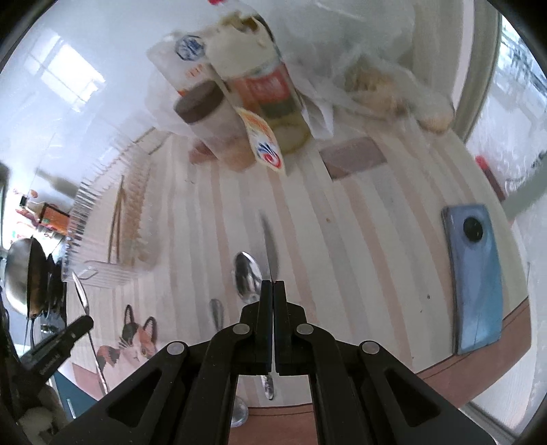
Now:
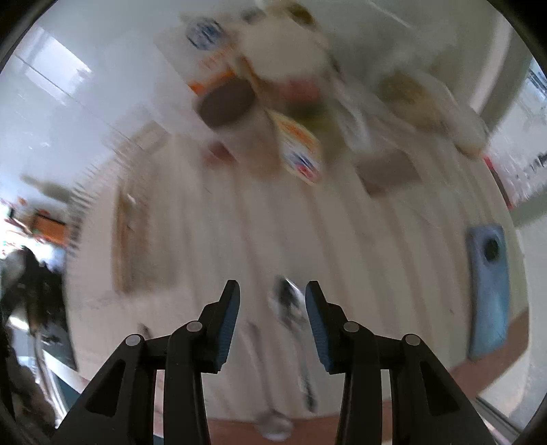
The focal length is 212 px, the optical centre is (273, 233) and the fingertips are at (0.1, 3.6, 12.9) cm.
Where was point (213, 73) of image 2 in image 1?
[197, 80]
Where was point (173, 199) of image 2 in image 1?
[163, 191]
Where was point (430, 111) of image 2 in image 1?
[392, 95]
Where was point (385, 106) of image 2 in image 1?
[349, 95]
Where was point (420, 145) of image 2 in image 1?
[387, 130]
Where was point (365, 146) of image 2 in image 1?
[329, 133]
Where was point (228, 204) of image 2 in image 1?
[205, 191]
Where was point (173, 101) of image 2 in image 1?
[163, 104]
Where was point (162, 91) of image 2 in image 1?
[153, 95]
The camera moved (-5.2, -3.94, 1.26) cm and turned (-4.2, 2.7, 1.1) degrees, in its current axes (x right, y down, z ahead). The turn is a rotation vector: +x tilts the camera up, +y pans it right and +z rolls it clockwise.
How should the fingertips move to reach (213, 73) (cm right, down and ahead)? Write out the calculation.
Same point in image 1: (197, 80)
Lens distortion: too large to triangulate
Depth ~ 17.1 cm
Right of the camera ~ -6.4 cm
Down from the camera ~ -17.0 cm
Offset = (right, down, depth) - fingertips = (-6.4, -17.0, 17.1) - (0.1, 3.6, 12.9) = (-6.5, -20.6, 4.2) cm
Between the fingers? no
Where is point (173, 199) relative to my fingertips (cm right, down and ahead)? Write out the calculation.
Same point in image 1: (163, 191)
Lens distortion: too large to triangulate
Depth ~ 29.9 cm
Right of the camera ~ -15.4 cm
Down from the camera ~ -5.2 cm
Offset = (right, down, depth) - fingertips = (-15.4, -5.2, 29.9) - (0.1, 3.6, 12.9) = (-15.5, -8.8, 17.0) cm
Between the fingers? no
